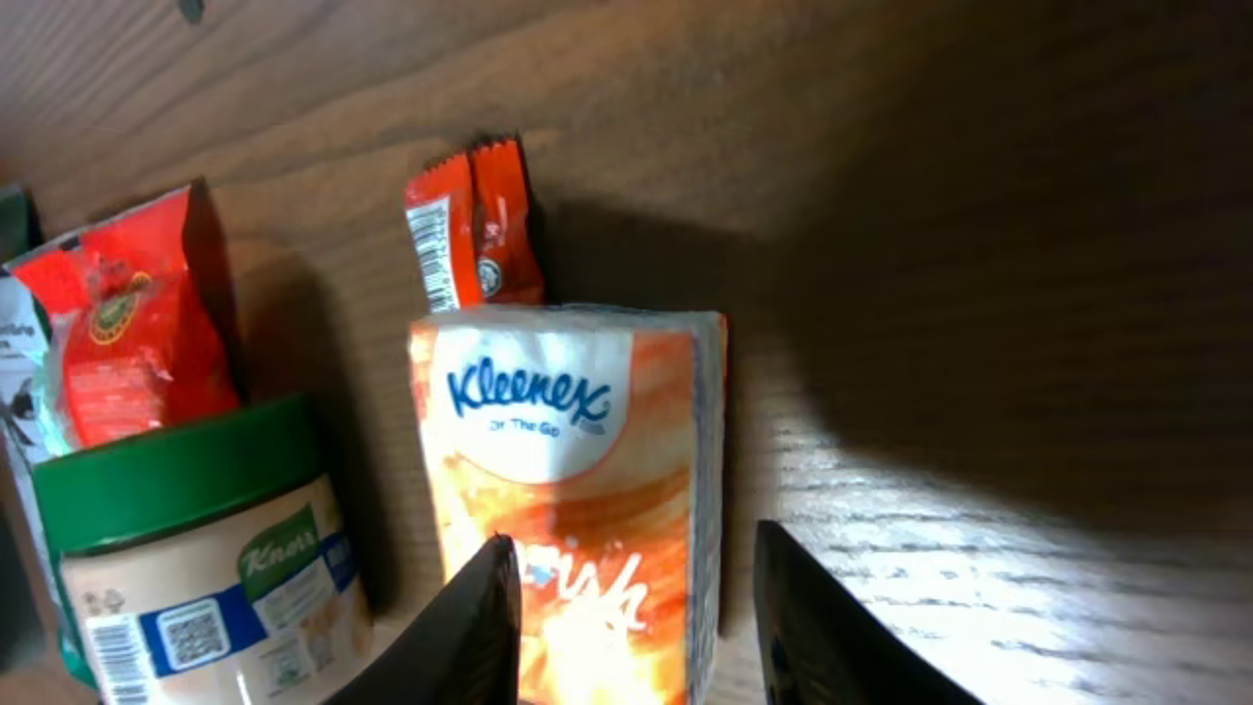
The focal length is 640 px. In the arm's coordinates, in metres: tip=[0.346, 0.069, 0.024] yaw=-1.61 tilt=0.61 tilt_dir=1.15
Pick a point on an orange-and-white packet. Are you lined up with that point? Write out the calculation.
Orange-and-white packet: pixel (568, 394)
Going straight down, the gripper lands at: (646, 560)
Gap right in the image ≈ -0.011 m
Gap up in the image ≈ 0.027 m
Image right, in the arm's axes = (cos(yaw), sin(yaw)) = (cos(-1.61), sin(-1.61)) = (-0.039, -0.999)
Image up, in the arm's axes = (-sin(yaw), cos(yaw)) = (0.999, -0.039)
Move = gap right × image right + gap up × image up = -0.011 × (-0.039, -0.999) + 0.027 × (0.999, -0.039) = (0.027, 0.010) m
Goal = tip + move = (0.346, 0.069) + (0.027, 0.010) = (0.373, 0.079) m
Distance to move = √(0.027² + 0.010²) = 0.029 m
Lined up (within 0.02 m)? 0.029 ≥ 0.02, so no
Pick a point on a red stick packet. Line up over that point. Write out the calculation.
Red stick packet: pixel (466, 196)
Going straight down, the gripper lands at: (646, 560)
Gap right in the image ≈ -0.056 m
Gap up in the image ≈ 0.057 m
Image right, in the arm's axes = (cos(yaw), sin(yaw)) = (cos(-1.61), sin(-1.61)) = (-0.039, -0.999)
Image up, in the arm's axes = (-sin(yaw), cos(yaw)) = (0.999, -0.039)
Move = gap right × image right + gap up × image up = -0.056 × (-0.039, -0.999) + 0.057 × (0.999, -0.039) = (0.059, 0.054) m
Goal = tip + move = (0.346, 0.069) + (0.059, 0.054) = (0.405, 0.123) m
Distance to move = √(0.059² + 0.054²) = 0.080 m
Lined up before the move (within 0.02 m)? 0.080 ≥ 0.02, so no
